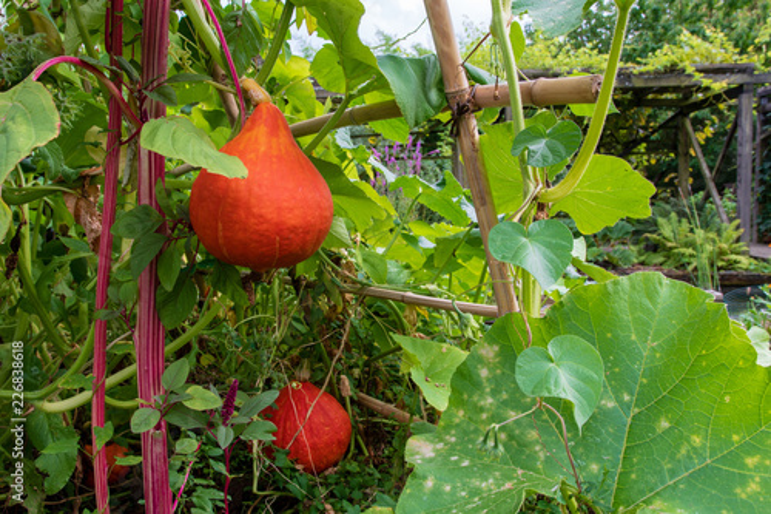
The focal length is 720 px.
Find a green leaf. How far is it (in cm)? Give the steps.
Position in the image: (188, 145)
Edges: (144, 125), (245, 173)
Span in pixels = sqrt((245 - 144)^2 + (173 - 125)^2) = 112 px
Real span: about 10.7 cm
Depth = focal length * real span / span in pixels = 720 * 10.7 / 112 = 68.8 cm
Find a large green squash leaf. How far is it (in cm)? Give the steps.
Position in the image: (606, 195)
Edges: (552, 212), (646, 181)
Span in pixels = sqrt((646 - 552)^2 + (212 - 181)^2) = 99 px
Real span: about 15.1 cm
Depth = focal length * real span / span in pixels = 720 * 15.1 / 99 = 109.8 cm
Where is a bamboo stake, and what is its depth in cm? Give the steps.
Position in the image: (481, 101)
Edges: (293, 125), (599, 85)
Span in pixels = sqrt((599 - 293)^2 + (125 - 85)^2) = 309 px
Real span: about 37.3 cm
Depth = focal length * real span / span in pixels = 720 * 37.3 / 309 = 86.9 cm
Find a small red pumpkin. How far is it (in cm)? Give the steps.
Position in the image: (262, 198)
Edges: (253, 269), (276, 107)
Span in pixels = sqrt((276 - 253)^2 + (269 - 107)^2) = 164 px
Real span: about 17.9 cm
Depth = focal length * real span / span in pixels = 720 * 17.9 / 164 = 78.6 cm
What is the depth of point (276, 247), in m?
0.80
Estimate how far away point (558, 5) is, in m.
0.88
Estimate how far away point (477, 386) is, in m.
0.89
